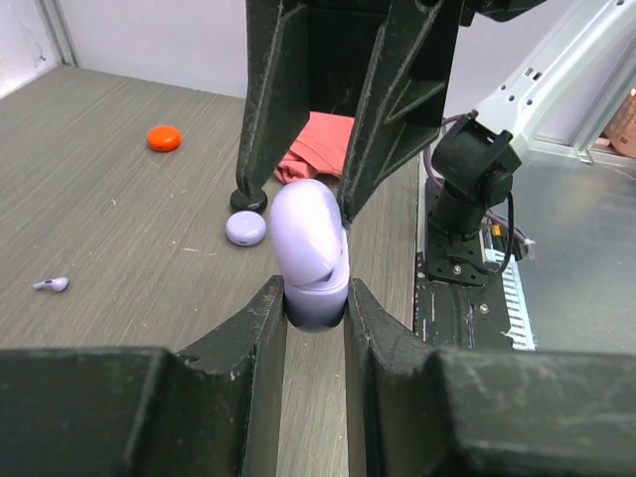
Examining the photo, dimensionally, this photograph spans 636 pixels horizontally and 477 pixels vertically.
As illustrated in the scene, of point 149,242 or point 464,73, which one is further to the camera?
point 464,73

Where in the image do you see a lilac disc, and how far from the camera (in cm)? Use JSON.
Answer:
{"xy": [245, 229], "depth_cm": 46.6}

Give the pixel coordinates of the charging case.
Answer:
[248, 201]

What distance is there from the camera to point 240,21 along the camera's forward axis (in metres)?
0.679

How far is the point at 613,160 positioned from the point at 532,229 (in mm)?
311

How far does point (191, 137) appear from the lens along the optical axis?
0.623 meters

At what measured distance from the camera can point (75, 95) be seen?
67.8cm

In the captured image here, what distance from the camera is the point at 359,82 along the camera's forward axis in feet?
0.617

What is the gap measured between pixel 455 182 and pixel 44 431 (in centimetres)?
45.5

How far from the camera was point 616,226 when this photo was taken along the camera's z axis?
1.876ft

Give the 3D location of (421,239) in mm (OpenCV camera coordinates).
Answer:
(136, 0, 512)

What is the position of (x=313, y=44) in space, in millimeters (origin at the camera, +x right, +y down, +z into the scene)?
(-2, -91, 180)

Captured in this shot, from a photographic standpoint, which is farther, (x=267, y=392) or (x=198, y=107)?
(x=198, y=107)

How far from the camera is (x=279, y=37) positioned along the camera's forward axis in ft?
0.486

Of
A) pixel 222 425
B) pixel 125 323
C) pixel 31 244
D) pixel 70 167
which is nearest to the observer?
pixel 222 425

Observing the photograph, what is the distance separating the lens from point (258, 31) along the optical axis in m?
0.150

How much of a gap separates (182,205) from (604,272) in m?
0.559

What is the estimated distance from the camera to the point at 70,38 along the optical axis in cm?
76.6

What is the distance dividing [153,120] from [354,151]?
610 mm
